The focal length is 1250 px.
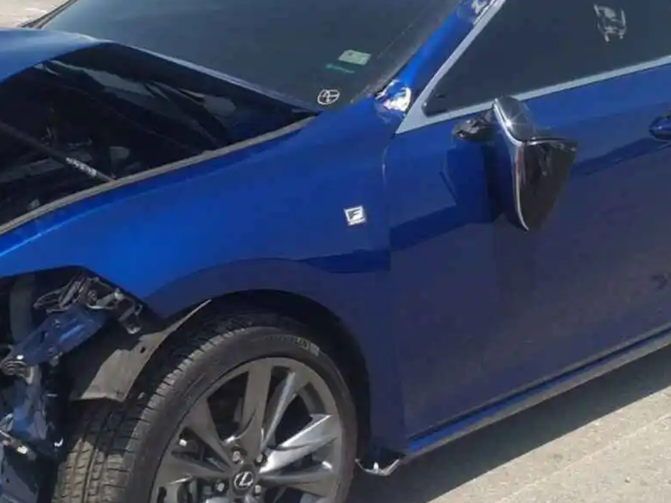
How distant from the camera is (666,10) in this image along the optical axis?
13.3 feet

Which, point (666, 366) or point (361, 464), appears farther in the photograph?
point (666, 366)

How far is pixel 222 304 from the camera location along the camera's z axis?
118 inches

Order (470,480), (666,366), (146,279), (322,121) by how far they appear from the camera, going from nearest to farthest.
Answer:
(146,279)
(322,121)
(470,480)
(666,366)

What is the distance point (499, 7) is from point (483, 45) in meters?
0.14

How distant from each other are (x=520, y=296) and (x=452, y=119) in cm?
55

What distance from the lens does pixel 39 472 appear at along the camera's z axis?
2891 millimetres

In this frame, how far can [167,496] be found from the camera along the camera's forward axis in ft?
9.83

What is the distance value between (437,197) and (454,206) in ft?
0.20

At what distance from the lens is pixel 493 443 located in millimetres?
4197

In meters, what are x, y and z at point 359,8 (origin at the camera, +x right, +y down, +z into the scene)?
(0.07, -0.72, 3.71)

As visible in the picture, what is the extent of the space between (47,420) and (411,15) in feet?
5.13

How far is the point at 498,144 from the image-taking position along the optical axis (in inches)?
133

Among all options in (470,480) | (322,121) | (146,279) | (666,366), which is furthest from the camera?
(666,366)

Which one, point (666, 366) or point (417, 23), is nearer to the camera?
point (417, 23)

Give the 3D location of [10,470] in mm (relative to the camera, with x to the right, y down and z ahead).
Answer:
(-735, 496, 2809)

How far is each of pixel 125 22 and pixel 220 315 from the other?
1511 millimetres

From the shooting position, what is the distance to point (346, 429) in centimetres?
331

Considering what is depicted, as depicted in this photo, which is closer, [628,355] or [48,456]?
[48,456]

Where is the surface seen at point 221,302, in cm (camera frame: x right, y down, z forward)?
(-27, 12, 300)

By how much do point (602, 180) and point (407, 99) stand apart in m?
0.72

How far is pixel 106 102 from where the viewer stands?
11.3ft

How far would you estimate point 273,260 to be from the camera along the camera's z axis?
9.84 ft
